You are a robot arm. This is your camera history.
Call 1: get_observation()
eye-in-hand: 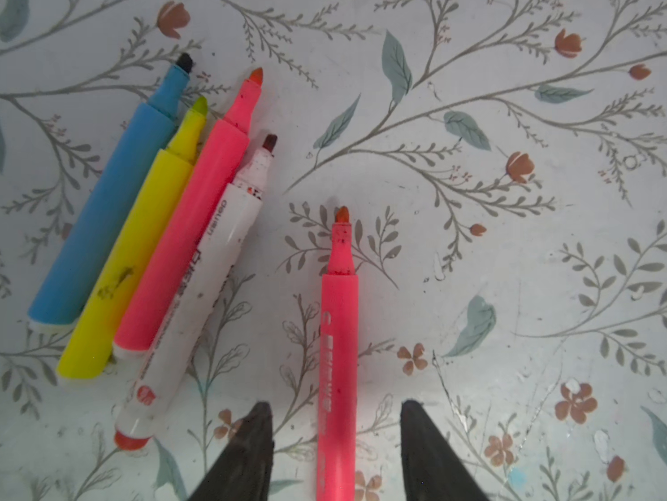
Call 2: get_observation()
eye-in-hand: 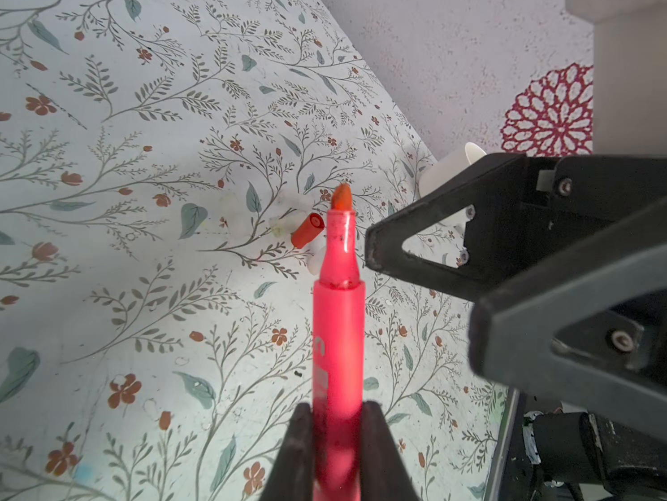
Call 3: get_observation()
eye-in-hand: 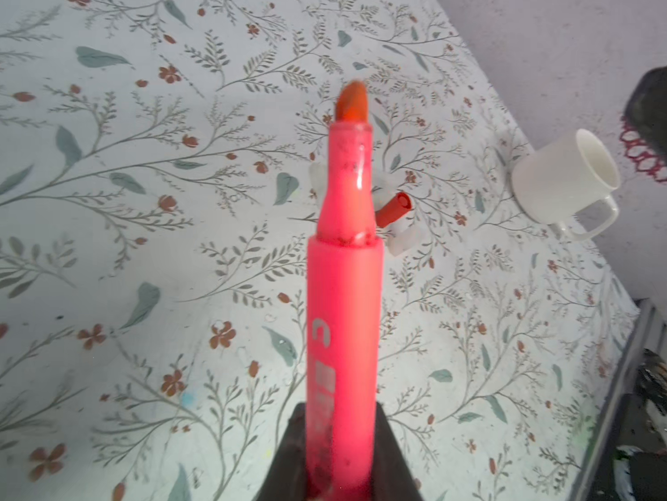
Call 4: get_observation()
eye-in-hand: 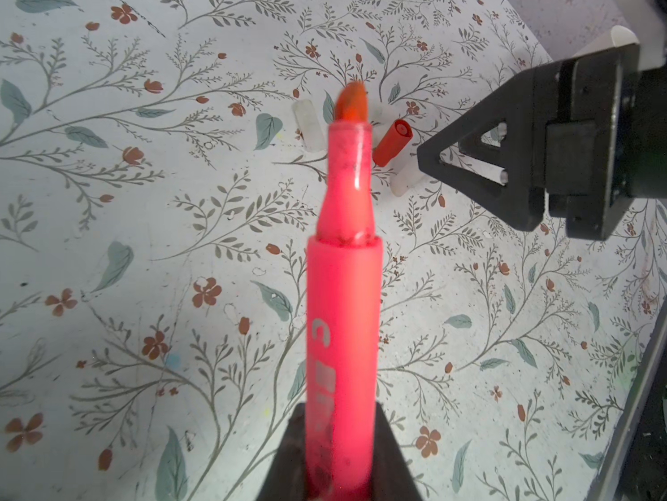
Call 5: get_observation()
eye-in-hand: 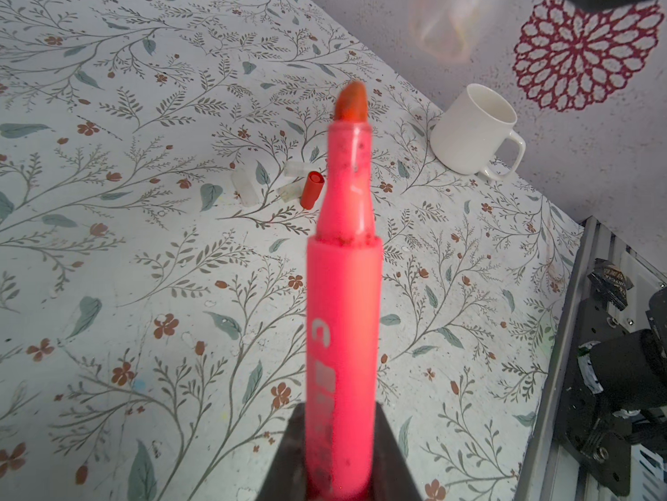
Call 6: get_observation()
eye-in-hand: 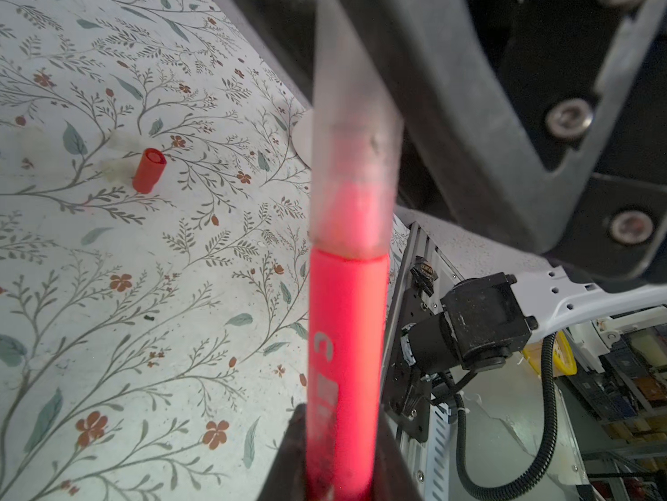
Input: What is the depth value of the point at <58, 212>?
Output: ~0.221 meters
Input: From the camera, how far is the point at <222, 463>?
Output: ~0.215 meters
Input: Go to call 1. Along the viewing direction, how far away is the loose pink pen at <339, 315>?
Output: ~0.117 meters
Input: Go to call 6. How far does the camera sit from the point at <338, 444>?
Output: ~0.062 meters
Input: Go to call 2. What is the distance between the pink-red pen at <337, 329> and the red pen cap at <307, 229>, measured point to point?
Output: ~0.199 meters
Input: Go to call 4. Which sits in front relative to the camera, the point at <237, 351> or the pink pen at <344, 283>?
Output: the pink pen at <344, 283>
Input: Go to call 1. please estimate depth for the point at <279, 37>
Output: ~0.133 meters
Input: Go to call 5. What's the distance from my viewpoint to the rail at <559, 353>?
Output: ~0.333 meters
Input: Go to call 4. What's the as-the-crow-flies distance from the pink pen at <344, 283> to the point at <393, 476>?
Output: ~0.041 meters
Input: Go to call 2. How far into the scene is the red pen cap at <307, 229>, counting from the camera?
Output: ~0.277 meters
